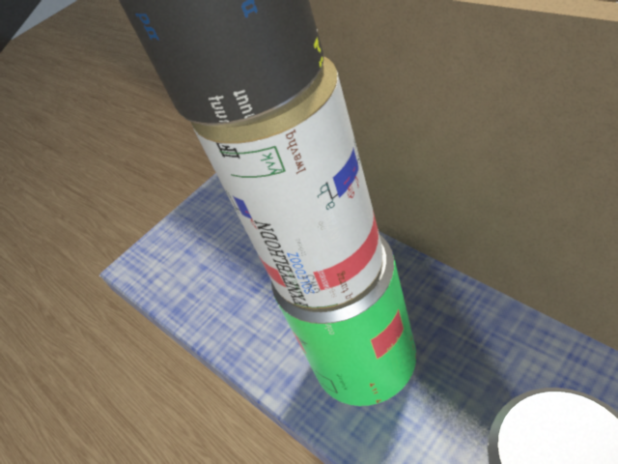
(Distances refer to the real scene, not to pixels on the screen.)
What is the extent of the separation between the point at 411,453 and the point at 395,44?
9.74 inches

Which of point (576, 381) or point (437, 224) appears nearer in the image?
point (576, 381)

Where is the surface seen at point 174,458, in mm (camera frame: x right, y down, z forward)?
(-355, 597, 1401)

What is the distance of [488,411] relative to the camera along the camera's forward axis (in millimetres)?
338

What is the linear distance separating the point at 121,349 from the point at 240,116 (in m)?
1.67

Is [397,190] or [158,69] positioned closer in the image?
[158,69]

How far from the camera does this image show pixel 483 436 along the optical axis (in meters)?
0.33

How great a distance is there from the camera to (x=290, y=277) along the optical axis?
270 mm

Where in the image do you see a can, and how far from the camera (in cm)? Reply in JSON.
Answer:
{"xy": [302, 195], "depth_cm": 22.8}

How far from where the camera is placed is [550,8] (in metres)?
0.23

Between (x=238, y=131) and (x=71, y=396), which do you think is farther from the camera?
(x=71, y=396)

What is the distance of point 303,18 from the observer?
194 millimetres

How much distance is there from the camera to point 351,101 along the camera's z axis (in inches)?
14.54

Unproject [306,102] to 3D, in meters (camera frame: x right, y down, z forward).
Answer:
(-0.001, -0.050, 0.207)

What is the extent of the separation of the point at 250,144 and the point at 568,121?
0.15 metres

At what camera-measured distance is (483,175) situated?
1.059 feet

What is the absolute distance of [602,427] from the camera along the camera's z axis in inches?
7.50

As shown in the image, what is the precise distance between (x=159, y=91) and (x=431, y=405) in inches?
111.45
